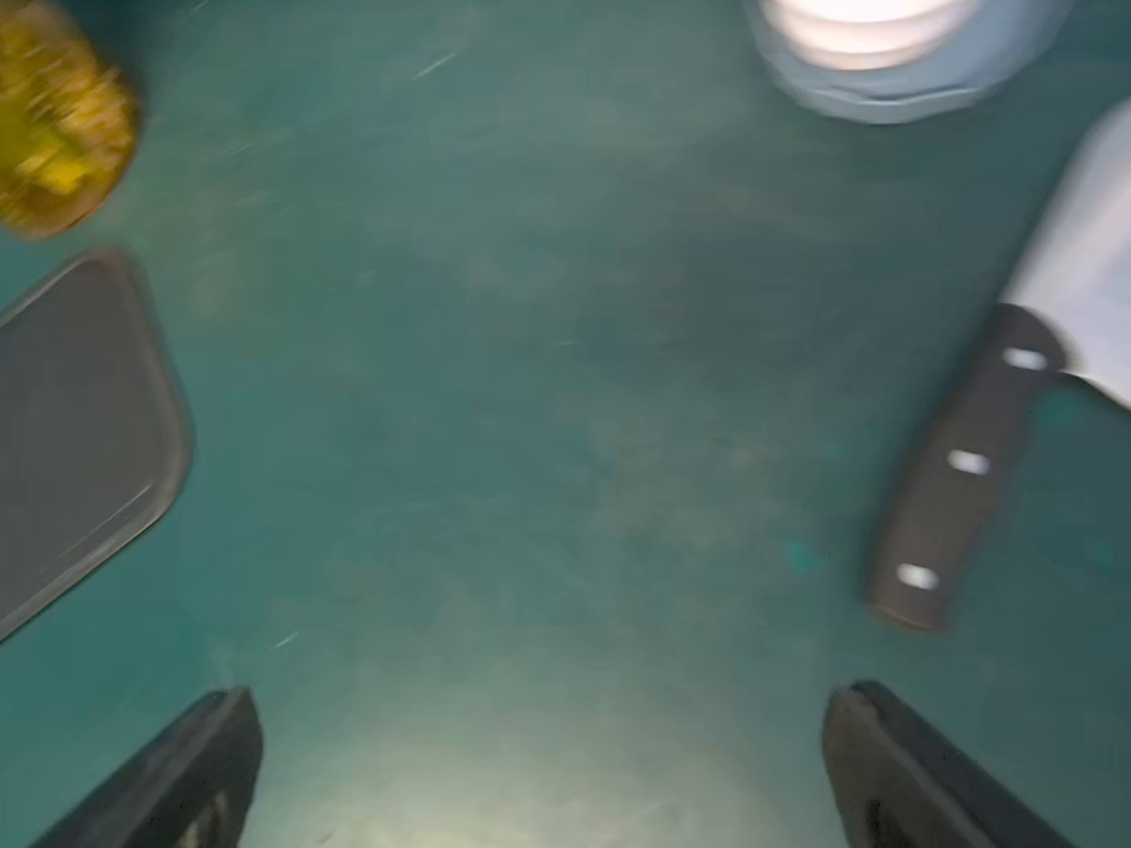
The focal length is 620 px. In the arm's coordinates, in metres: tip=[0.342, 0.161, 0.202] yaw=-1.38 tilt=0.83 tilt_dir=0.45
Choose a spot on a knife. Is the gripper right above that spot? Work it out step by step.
Knife: at (1110, 311)
Where the gripper would land: (652, 677)
Gap right in the image ~ 0.197 m
Gap up in the image ~ 0.137 m
Image right, in the arm's axes = (cos(yaw), sin(yaw)) = (cos(-1.38), sin(-1.38)) = (0.190, -0.982)
Image up, in the arm's axes = (-sin(yaw), cos(yaw)) = (0.982, 0.190)
Move = gap right * image right + gap up * image up = 0.197 * (0.190, -0.982) + 0.137 * (0.982, 0.190) = (0.172, -0.167) m
Target = tip + move = (0.342, 0.161) + (0.172, -0.167) = (0.514, -0.006) m
Length of the move = sqrt(0.172**2 + (-0.167)**2) = 0.240 m
Lined up (within 0.02 m)? 0.240 >= 0.02, so no
